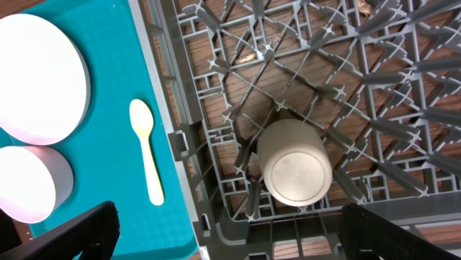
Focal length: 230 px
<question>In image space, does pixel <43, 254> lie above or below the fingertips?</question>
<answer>Below.</answer>
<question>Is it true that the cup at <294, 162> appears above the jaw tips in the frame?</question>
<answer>Yes.</answer>
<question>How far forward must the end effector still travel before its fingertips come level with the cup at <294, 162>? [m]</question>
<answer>Around 0.093 metres.</answer>
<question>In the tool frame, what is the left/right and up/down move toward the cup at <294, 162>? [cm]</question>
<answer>Right by 5.5 centimetres, then down by 3.4 centimetres.</answer>
